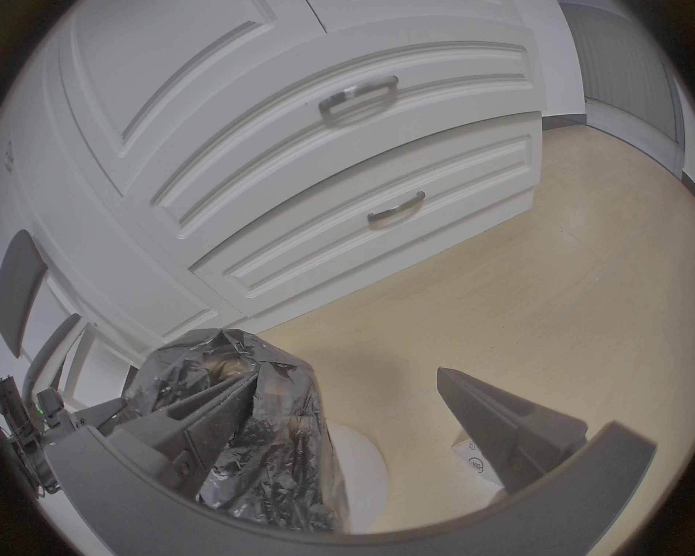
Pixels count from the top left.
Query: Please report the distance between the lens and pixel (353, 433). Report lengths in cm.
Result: It's about 25.7 centimeters away.
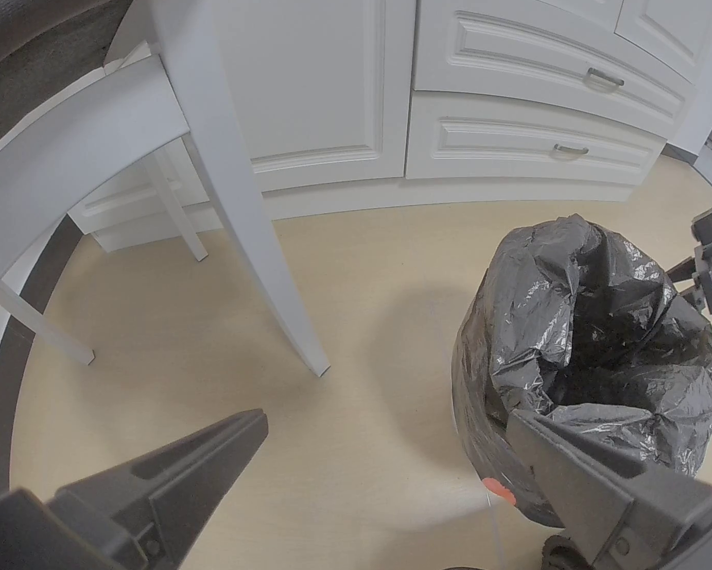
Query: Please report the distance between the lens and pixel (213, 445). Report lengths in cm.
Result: It's about 6.7 centimeters away.
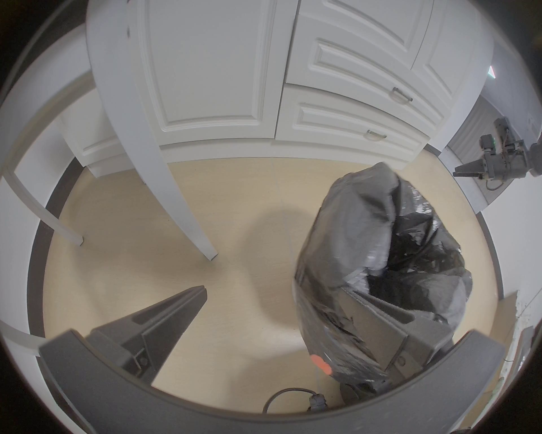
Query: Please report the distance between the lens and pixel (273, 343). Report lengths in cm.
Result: It's about 24.1 centimeters away.
